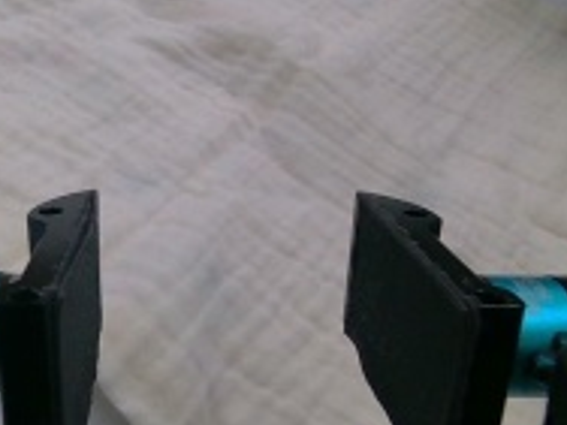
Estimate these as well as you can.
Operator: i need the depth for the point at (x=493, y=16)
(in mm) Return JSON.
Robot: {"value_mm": 323}
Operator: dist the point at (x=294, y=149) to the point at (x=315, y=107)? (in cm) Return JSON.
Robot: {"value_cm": 3}
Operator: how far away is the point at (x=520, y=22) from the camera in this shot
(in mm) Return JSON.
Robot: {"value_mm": 326}
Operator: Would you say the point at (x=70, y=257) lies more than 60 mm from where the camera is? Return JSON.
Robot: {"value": true}
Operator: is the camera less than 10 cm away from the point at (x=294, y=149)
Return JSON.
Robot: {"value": false}
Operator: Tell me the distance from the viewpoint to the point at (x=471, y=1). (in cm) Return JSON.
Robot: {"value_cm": 33}
